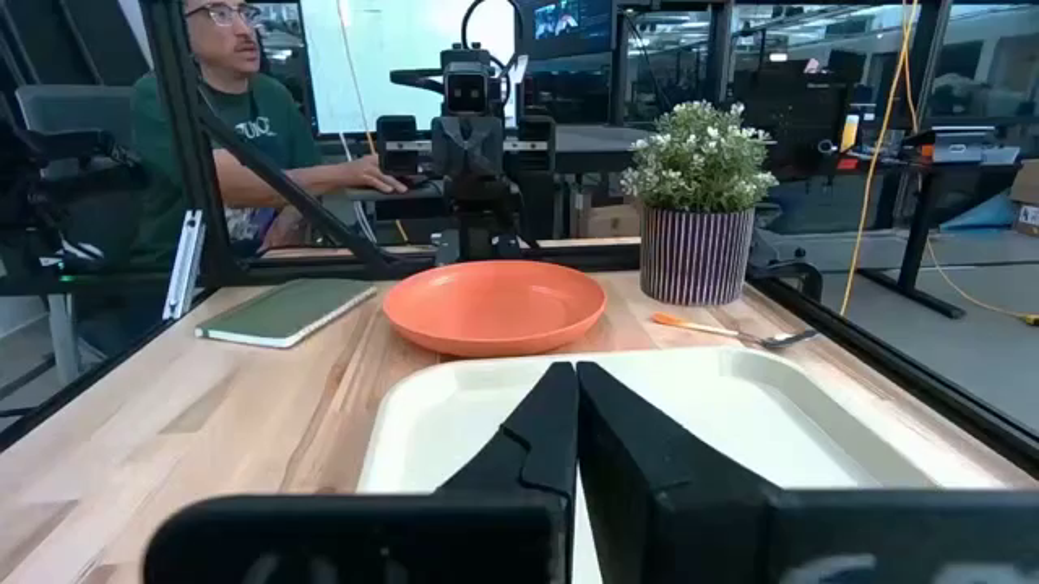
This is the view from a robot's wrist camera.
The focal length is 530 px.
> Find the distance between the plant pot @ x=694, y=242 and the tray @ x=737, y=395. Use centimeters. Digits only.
23.8
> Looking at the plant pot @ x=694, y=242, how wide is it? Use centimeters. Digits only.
13.4
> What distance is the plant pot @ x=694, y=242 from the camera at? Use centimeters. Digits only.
65.4
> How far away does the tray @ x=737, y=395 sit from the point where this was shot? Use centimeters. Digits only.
47.4
